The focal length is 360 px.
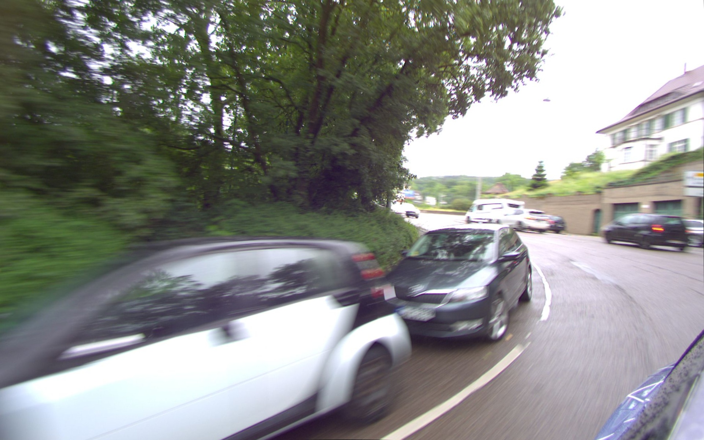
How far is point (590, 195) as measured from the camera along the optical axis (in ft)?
105

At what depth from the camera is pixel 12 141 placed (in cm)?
604

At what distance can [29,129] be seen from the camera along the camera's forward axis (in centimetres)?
588

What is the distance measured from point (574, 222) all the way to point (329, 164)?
3052cm

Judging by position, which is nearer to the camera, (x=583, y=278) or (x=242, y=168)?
(x=583, y=278)

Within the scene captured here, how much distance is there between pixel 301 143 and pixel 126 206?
5.16 meters

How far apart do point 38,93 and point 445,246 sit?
6.82 metres

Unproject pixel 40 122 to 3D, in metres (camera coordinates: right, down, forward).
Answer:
(-5.05, -1.48, 6.00)

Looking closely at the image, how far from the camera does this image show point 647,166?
32.3 m

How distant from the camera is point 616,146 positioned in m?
42.7

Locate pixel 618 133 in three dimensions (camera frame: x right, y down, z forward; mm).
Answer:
(33822, -9854, 45338)

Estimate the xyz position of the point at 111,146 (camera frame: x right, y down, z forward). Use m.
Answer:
(-4.11, -1.15, 6.35)

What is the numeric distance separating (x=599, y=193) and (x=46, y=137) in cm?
3685

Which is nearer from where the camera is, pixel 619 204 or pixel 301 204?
pixel 301 204

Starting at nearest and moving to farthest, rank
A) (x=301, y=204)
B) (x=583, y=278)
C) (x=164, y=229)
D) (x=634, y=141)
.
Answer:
(x=164, y=229) → (x=583, y=278) → (x=301, y=204) → (x=634, y=141)

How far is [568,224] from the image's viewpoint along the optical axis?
3353 centimetres

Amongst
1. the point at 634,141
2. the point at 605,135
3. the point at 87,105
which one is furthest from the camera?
the point at 605,135

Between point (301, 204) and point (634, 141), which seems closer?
point (301, 204)

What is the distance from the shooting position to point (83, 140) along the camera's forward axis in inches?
234

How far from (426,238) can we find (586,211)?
32.6 metres

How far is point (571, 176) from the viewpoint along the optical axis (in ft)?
137

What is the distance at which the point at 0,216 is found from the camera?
4.71 m

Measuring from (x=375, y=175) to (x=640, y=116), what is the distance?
146ft
